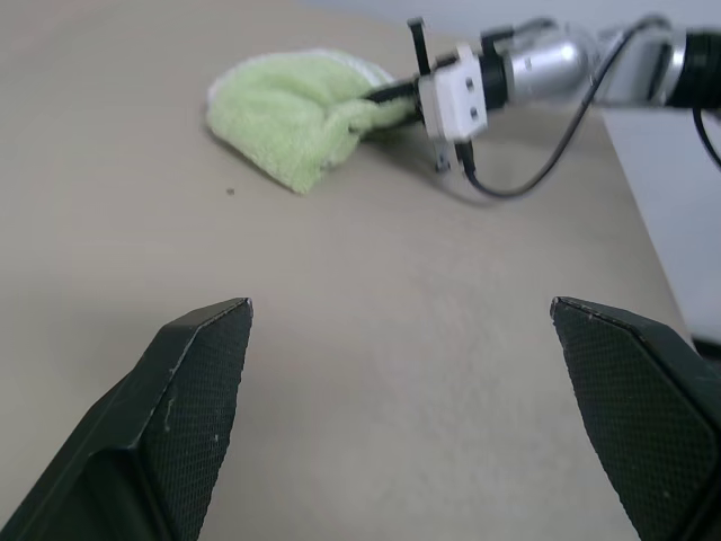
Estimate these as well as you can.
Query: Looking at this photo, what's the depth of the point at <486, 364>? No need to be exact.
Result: 24 centimeters.
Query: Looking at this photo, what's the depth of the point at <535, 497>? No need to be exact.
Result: 19 centimeters.
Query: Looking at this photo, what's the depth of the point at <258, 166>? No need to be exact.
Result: 30 centimeters.
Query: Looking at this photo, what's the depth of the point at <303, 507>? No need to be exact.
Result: 16 centimeters.
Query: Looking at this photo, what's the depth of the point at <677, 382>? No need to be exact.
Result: 6 centimeters.
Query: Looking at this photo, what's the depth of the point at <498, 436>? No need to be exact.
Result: 21 centimeters.
